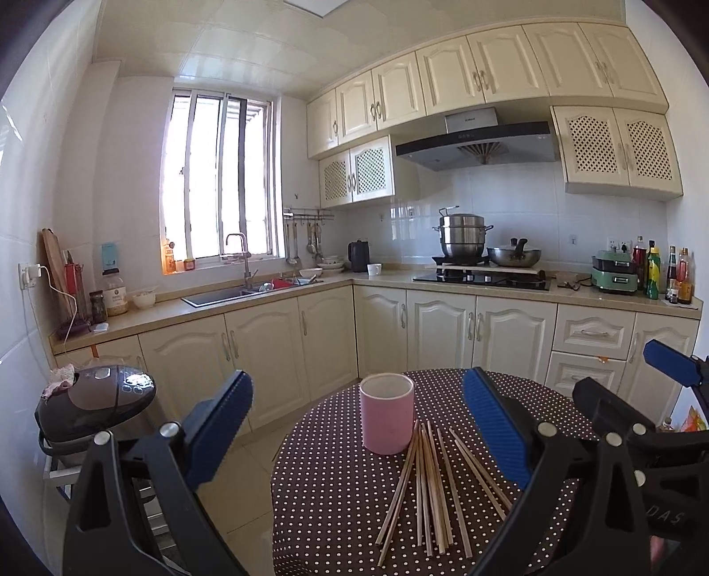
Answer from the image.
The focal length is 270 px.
How far apart, point to point, are the round table located at (337, 488) and the spot at (209, 218) (m)? A rough figure will do. Leave out the unit.
1.7

Between the spot at (474, 194) and the spot at (457, 392), which is further from where the shot was taken?
spot at (474, 194)

